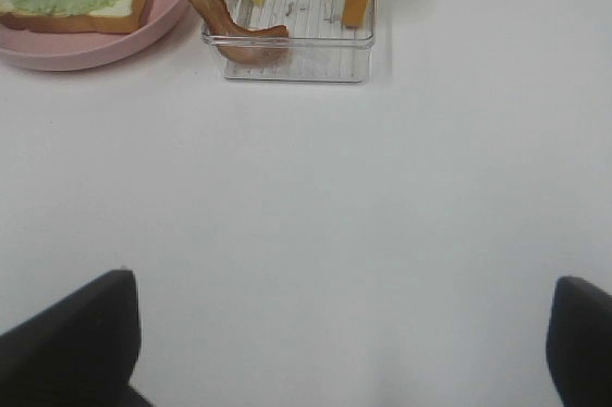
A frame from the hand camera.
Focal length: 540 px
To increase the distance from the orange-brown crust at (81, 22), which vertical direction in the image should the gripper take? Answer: Down
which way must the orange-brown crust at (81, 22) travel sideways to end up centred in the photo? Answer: Right
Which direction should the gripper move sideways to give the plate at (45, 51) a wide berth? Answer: Right
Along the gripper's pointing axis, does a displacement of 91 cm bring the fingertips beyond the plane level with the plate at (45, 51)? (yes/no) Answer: Yes
